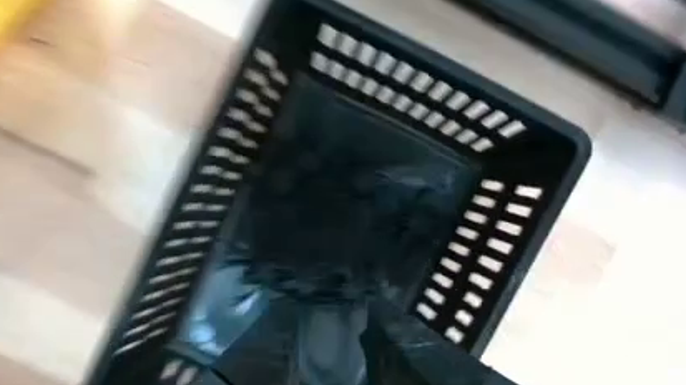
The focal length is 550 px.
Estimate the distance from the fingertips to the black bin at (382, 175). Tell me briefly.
approx 123 mm
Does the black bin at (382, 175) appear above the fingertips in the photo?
yes
